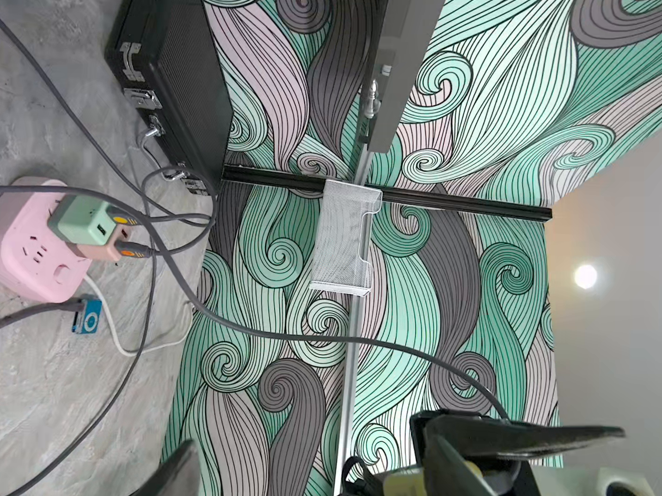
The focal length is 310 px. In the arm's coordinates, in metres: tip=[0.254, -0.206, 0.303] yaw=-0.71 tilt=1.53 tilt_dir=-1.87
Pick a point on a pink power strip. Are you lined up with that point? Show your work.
Pink power strip: pixel (12, 247)
Spot straight below the gripper: left of the image
Offset right in the image ≈ 0.041 m
Offset up in the image ≈ -0.172 m
Image right, in the arm's axes = (cos(yaw), sin(yaw)) = (cos(-0.71), sin(-0.71)) = (0.758, -0.652)
Image up, in the arm's axes = (-sin(yaw), cos(yaw)) = (0.652, 0.758)
Move = offset right × image right + offset up × image up = 0.041 × (0.758, -0.652) + (-0.172) × (0.652, 0.758) = (-0.081, -0.157) m
Goal = tip + move = (0.254, -0.206) + (-0.081, -0.157) = (0.173, -0.363) m
Distance to move = √((-0.081)² + (-0.157)²) = 0.177 m
Lined up (within 0.02 m)? 0.177 ≥ 0.02, so no
